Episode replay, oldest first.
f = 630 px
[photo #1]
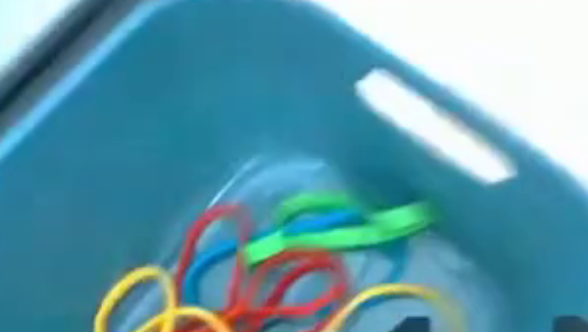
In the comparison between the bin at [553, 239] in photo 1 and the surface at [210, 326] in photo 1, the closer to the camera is the bin at [553, 239] in photo 1.
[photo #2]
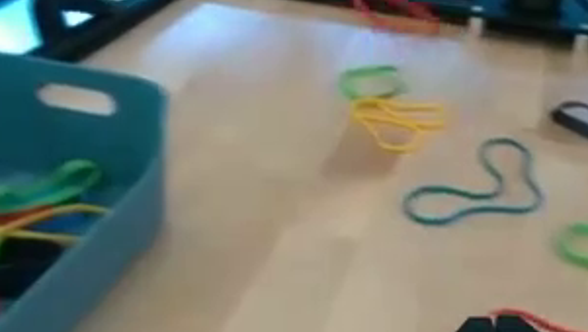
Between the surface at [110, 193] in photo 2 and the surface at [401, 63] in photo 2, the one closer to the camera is the surface at [110, 193] in photo 2.
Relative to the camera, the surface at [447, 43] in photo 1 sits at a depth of 25.2 cm.
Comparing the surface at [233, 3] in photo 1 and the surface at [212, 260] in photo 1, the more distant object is the surface at [212, 260] in photo 1.
